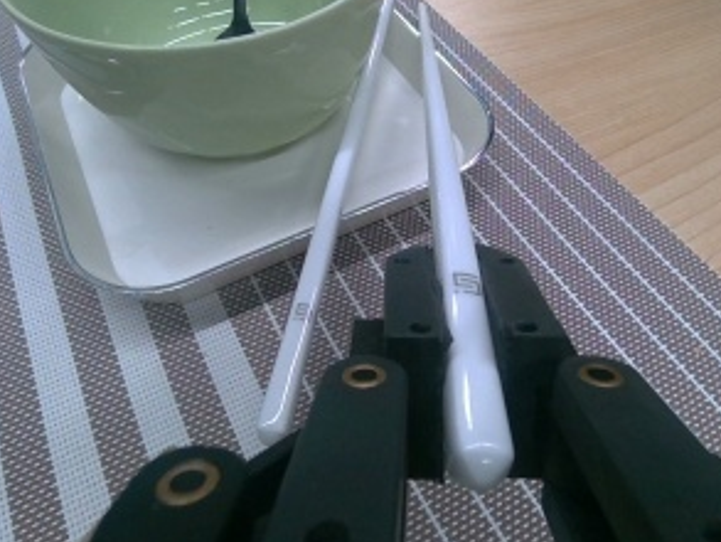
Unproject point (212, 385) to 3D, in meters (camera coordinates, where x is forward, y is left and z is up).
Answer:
(0.159, 0.043, -0.033)

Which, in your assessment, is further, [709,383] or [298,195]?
[298,195]

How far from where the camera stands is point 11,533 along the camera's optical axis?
5.48 inches

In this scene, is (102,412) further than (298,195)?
No

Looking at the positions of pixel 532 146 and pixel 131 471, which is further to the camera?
pixel 532 146

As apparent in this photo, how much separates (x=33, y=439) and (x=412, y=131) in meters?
0.16

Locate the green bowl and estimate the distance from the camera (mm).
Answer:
(193,50), 136 mm

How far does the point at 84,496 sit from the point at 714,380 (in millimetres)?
183

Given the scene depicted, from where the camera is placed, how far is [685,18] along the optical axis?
26.3 cm

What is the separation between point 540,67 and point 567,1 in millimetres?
63

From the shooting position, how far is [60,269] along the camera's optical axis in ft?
0.60

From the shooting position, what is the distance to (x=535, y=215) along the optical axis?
0.19 m

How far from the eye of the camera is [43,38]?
0.469 ft

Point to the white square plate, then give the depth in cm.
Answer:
(178,230), 18.8 cm

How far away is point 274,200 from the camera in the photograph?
0.639 ft

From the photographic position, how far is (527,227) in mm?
190

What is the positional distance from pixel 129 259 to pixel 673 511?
0.17 m

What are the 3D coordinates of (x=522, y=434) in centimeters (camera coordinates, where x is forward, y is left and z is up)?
(7.7, -2.4, -2.4)

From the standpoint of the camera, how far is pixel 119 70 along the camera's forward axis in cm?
14.3
